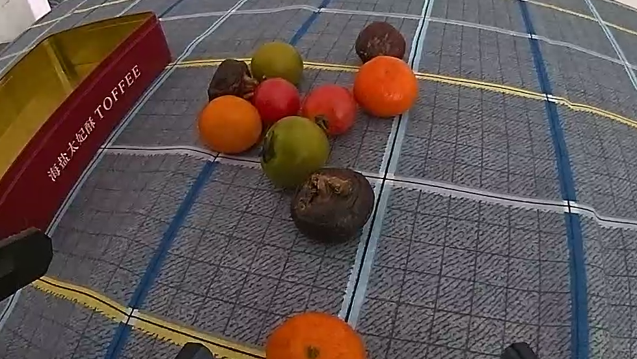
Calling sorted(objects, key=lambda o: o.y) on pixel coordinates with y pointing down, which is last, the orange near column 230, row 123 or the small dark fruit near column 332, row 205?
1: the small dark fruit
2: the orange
1

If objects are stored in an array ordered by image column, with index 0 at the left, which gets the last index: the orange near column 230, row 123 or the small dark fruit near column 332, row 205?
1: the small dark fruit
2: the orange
1

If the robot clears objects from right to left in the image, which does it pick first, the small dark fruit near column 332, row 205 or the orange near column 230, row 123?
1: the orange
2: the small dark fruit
2

